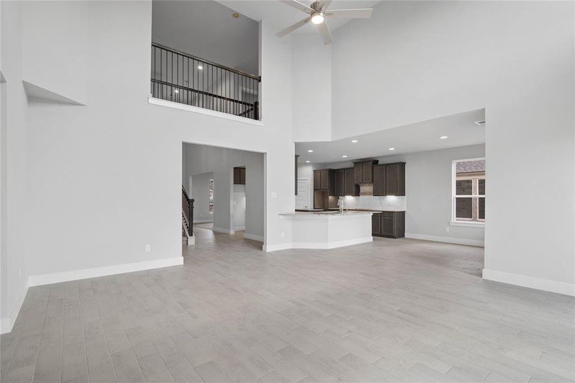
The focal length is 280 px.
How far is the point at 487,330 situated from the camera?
2553 millimetres

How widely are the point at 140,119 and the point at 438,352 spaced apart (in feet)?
16.5

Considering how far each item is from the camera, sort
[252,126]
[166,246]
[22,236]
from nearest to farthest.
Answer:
[22,236], [166,246], [252,126]

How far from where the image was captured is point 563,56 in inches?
140

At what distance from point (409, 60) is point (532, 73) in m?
1.95

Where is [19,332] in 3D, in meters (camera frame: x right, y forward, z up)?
(-2.37, 2.48, -1.25)

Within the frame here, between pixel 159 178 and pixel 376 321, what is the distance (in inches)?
157

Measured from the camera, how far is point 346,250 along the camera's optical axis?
252 inches

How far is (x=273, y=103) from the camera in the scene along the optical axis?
254 inches

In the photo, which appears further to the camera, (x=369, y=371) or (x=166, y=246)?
(x=166, y=246)

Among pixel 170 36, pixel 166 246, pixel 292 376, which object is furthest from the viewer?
pixel 170 36

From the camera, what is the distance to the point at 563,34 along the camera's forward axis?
3.55 metres

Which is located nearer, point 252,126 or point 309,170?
point 252,126

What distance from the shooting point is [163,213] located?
485 cm

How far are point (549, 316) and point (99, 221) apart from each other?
5778mm

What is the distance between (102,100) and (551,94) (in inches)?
248

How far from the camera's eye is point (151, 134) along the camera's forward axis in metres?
4.75

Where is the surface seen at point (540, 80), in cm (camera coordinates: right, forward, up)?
(335, 371, 146)

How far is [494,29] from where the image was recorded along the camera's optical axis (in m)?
4.11

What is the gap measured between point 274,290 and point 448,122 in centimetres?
425

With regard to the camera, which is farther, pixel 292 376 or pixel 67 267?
pixel 67 267

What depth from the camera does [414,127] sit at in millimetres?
5449

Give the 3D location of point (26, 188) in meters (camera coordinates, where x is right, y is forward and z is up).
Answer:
(-3.45, 3.71, 0.04)
